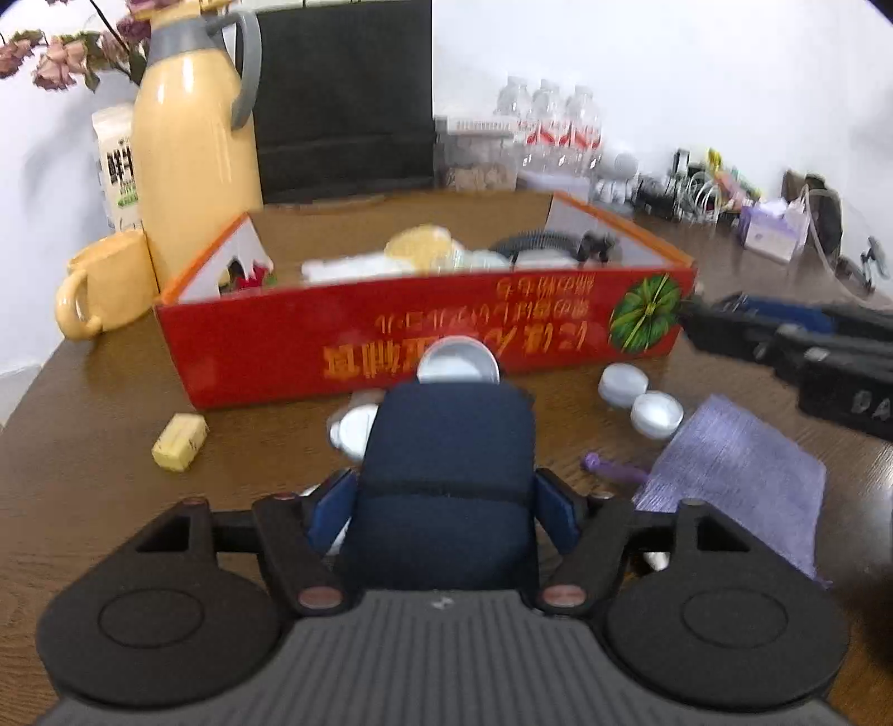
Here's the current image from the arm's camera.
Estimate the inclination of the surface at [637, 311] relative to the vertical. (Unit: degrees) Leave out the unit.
2
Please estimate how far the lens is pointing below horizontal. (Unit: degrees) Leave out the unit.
34
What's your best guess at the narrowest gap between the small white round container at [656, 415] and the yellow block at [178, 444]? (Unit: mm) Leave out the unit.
233
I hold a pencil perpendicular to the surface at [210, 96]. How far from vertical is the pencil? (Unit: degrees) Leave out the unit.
75
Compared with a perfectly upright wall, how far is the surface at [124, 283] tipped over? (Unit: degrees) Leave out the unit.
1
